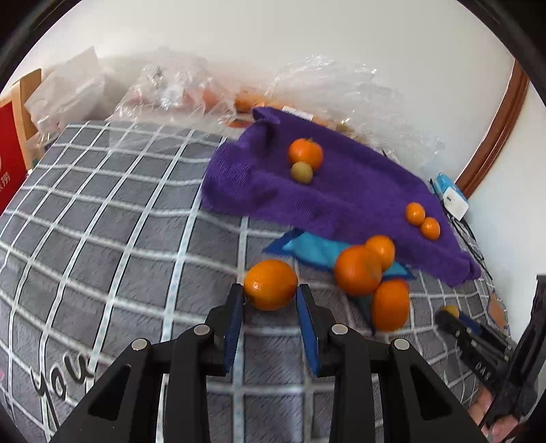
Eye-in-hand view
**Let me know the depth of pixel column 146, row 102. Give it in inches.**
I'd say 8.1 in.

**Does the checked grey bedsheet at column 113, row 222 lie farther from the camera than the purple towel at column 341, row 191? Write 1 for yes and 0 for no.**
0

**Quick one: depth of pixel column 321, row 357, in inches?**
I'd say 2.5 in.

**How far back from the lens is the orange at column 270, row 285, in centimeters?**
Depth: 10.8 cm.

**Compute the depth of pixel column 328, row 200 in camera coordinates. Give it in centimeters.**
Roughly 16.3 cm from the viewpoint.

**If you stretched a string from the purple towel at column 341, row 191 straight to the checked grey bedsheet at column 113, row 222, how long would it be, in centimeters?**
Looks like 24.1 cm.

